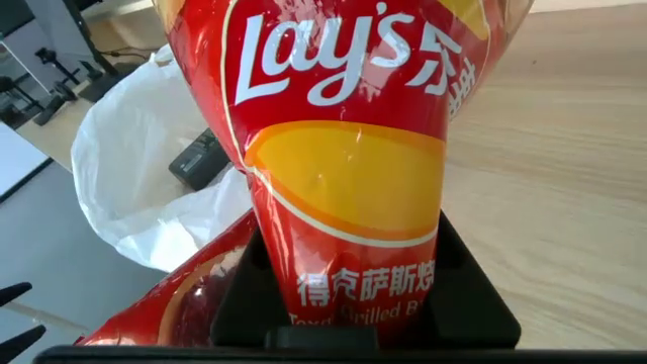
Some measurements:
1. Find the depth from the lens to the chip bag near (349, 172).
Close to 2.5 inches.
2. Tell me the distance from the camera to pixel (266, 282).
I'd estimate 3.1 inches.
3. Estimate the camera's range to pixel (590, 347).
Close to 7.7 inches.
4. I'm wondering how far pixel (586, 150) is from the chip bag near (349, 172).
~12.4 inches
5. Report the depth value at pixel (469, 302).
About 2.9 inches.
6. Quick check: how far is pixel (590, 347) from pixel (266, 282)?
About 8.8 inches.
